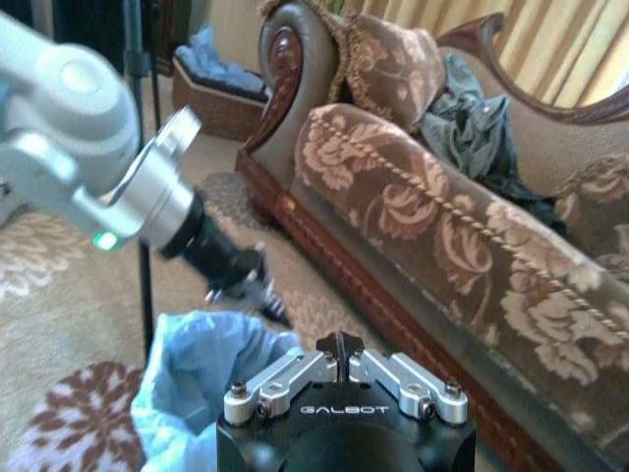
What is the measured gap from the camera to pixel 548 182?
1.291m

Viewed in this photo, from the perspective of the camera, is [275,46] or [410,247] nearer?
[410,247]

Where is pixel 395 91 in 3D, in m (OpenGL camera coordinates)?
(0.244, 0.351, -0.995)

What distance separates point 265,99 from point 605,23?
1770 mm

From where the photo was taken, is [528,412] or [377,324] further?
[377,324]

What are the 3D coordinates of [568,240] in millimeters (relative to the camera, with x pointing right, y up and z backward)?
(839, 5, -1061)

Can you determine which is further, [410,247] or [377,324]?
[377,324]

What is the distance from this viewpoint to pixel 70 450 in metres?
0.518

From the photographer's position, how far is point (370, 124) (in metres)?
0.897

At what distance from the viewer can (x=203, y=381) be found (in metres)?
0.438

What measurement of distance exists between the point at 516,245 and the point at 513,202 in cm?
52.6

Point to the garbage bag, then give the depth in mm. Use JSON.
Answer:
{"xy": [202, 378], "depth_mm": 438}

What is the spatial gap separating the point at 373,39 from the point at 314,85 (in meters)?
0.210

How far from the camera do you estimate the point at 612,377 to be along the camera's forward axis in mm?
586

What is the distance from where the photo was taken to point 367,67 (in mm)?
969

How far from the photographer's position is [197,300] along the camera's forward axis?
86.4 cm

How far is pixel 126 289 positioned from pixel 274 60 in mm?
701

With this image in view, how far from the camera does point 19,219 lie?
78.8cm
